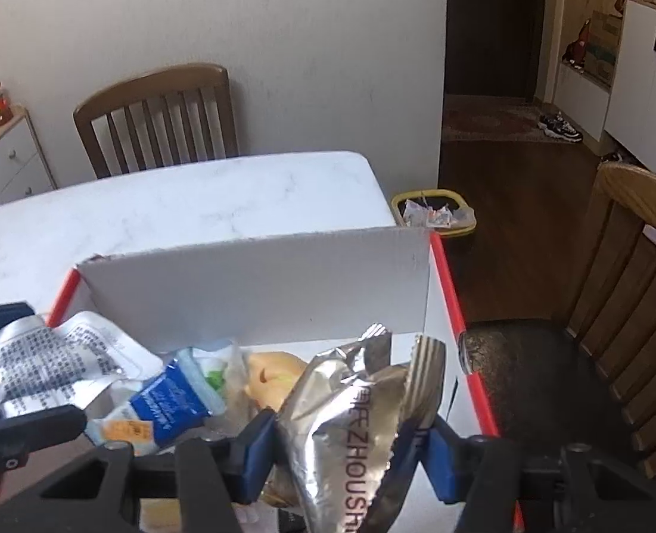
<question>ok so the table at (182, 206) and the gold foil packet at (354, 432), which one is further away from the camera in this shot
Reply in plain English.</question>
<answer>In terms of distance to the camera, between the table at (182, 206) and the gold foil packet at (354, 432) the larger belongs to the table.</answer>
<question>Checking: how far is the red-edged box at (265, 277) from my camera right now? (Unit: cm) Reply in plain English.</question>
<answer>The z-distance from the camera to the red-edged box at (265, 277) is 32.9 cm.</answer>
<question>Quick one: depth of pixel (270, 63)? (Unit: cm) Reply in plain English.</question>
<answer>The camera sees pixel (270, 63) at a depth of 114.6 cm.</answer>
